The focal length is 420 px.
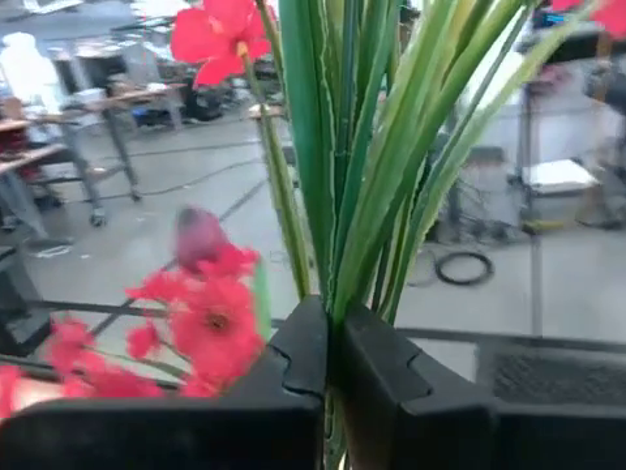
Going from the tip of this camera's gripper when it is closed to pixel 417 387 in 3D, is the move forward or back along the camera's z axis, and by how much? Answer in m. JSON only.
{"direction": "back", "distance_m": 0.047}

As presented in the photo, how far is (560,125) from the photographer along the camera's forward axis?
3.278 m

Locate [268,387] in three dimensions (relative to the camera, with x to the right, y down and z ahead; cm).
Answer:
(-0.6, 2.2, 6.0)

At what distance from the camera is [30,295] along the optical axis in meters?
2.151

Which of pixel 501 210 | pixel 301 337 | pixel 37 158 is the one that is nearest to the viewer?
pixel 301 337

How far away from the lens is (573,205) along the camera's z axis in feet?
9.024

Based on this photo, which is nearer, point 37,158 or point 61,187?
point 37,158

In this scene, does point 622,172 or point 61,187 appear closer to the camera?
point 622,172

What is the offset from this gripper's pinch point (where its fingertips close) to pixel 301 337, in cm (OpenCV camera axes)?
(-0.8, 0.0, -3.2)

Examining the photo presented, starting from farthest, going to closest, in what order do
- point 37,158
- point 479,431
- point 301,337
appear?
point 37,158 > point 301,337 > point 479,431

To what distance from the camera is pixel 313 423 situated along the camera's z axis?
0.115ft

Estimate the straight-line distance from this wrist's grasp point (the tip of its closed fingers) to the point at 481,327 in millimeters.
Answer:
1980

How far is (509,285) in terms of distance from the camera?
2149 mm

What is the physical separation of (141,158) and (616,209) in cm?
454.4

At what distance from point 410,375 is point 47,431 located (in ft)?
0.161

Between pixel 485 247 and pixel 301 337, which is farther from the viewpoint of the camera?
pixel 485 247

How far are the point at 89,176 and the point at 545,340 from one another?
3.417 meters

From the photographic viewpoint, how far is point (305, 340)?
0.252 feet

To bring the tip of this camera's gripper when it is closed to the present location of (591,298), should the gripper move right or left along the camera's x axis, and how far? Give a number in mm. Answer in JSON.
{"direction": "right", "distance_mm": 1292}

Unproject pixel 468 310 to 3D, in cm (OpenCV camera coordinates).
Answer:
(72.6, 35.1, 201.0)

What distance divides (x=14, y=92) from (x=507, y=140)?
3789mm

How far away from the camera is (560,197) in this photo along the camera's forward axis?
2.862m

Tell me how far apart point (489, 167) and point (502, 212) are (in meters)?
0.459

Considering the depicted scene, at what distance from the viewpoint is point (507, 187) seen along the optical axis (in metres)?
3.044

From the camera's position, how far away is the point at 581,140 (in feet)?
10.351

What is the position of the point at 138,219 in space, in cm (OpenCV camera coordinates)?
(-146.1, -12.5, 348.6)

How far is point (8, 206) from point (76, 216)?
539mm
